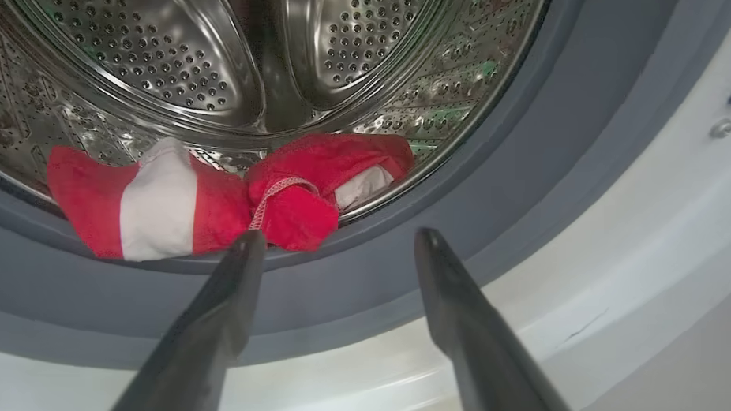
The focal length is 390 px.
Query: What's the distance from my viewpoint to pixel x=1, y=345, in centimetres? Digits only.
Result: 15.2
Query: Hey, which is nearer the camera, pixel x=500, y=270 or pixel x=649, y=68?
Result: pixel x=649, y=68
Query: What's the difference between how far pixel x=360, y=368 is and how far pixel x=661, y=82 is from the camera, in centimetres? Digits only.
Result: 9.9
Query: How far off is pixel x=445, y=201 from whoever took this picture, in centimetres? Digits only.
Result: 21.4
